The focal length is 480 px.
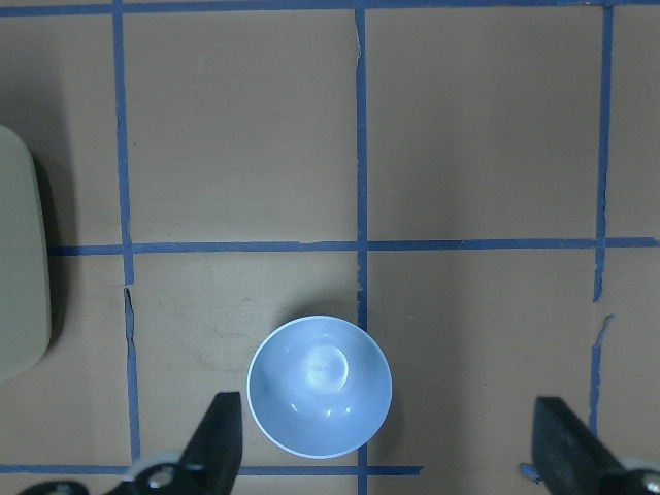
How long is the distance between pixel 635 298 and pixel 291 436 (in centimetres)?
37.2

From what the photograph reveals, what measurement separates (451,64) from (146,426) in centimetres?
48.9

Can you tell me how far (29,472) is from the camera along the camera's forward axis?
1.706 ft

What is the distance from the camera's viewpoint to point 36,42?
47.8cm

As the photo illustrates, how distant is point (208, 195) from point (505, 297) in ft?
1.05

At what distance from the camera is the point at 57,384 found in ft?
1.67

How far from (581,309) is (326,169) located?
0.970 ft

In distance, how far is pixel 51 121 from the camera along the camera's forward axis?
1.590 ft

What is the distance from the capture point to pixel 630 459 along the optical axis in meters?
0.50

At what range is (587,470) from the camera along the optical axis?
112 mm

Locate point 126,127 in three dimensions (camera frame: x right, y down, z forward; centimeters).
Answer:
(-20.8, -12.4, 48.3)

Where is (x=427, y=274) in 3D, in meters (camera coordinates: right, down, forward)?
(0.097, 0.026, 0.489)

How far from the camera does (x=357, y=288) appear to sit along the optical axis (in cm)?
49.3

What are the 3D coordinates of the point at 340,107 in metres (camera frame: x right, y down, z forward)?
(0.008, -0.141, 0.476)

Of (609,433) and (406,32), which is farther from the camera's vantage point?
(609,433)

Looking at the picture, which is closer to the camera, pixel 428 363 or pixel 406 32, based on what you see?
pixel 406 32

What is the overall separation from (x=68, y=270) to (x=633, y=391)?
60.0 cm

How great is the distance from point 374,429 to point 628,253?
30.8 cm

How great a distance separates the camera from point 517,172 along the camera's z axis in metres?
0.48

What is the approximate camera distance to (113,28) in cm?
47.5
